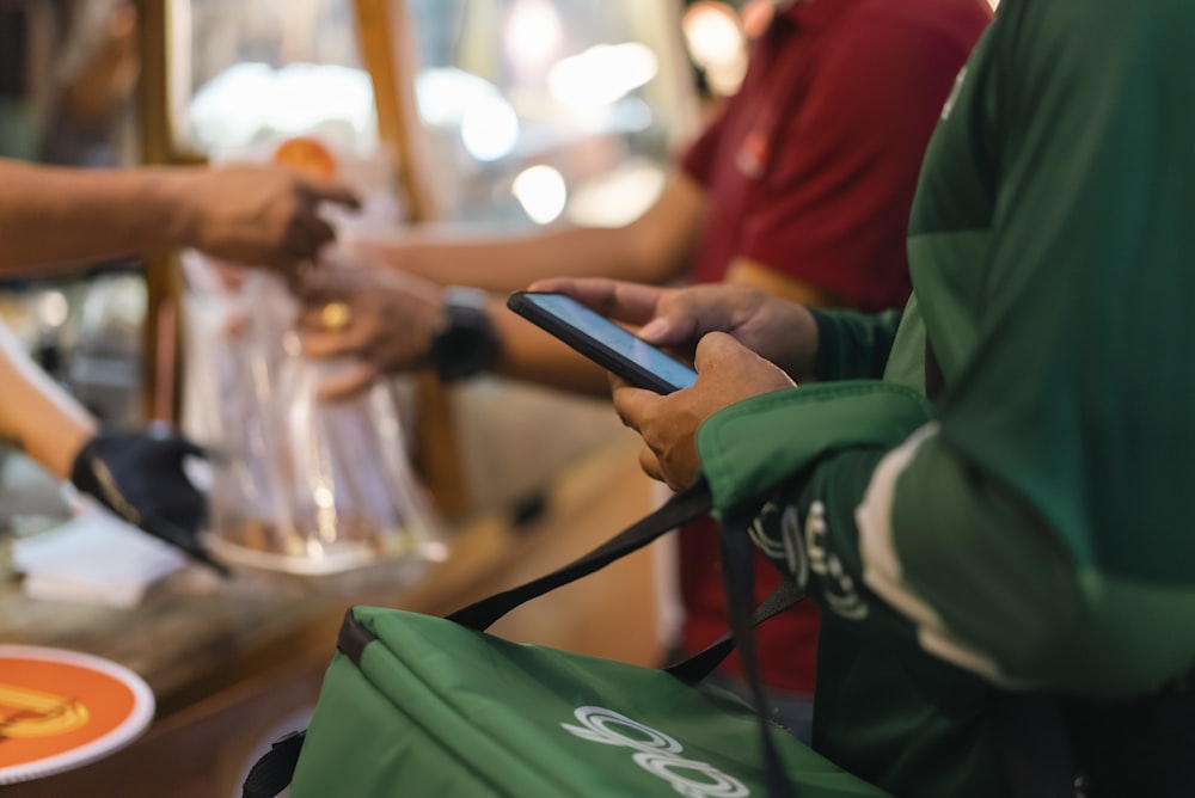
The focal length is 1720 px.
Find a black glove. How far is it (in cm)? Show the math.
Position in the image: (147, 485)
Endpoints: (90, 440), (227, 570)
Apparent span = sqrt((227 - 90)^2 + (570 - 440)^2) = 189 px
True span: about 16.9 cm
Depth = focal length * true span / apparent span = 1720 * 16.9 / 189 = 153.8 cm
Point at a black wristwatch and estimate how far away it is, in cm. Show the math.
Position in the image: (464, 336)
Endpoints: (458, 379), (470, 288)
Apparent span = sqrt((470 - 458)^2 + (379 - 288)^2) = 92 px
True span: about 9.4 cm
Depth = focal length * true span / apparent span = 1720 * 9.4 / 92 = 175.7 cm
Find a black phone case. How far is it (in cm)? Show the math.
Position in the image: (589, 345)
Endpoints: (508, 298), (672, 392)
Apparent span = sqrt((672 - 508)^2 + (392 - 298)^2) = 189 px
True span: about 12.7 cm
Depth = focal length * true span / apparent span = 1720 * 12.7 / 189 = 115.6 cm
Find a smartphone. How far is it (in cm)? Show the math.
Position in the image: (602, 342)
Endpoints: (512, 294), (688, 385)
Apparent span = sqrt((688 - 512)^2 + (385 - 294)^2) = 198 px
True span: about 13.5 cm
Depth = focal length * true span / apparent span = 1720 * 13.5 / 198 = 117.3 cm
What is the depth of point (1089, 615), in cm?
93.4
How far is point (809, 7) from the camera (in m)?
1.55
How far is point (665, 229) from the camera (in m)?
1.93
